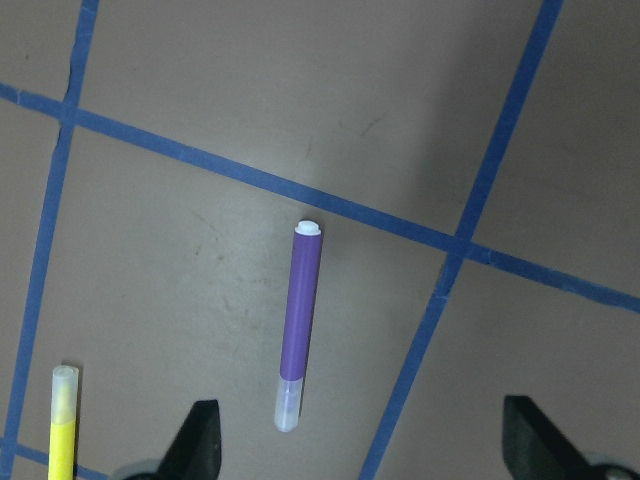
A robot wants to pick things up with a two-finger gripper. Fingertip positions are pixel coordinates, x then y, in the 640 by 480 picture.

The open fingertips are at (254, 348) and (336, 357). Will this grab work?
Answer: Yes

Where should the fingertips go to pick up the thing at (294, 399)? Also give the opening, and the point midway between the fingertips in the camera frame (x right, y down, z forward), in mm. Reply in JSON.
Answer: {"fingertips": [[267, 323], [328, 333]], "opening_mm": 38, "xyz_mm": [-15, 53, 287]}

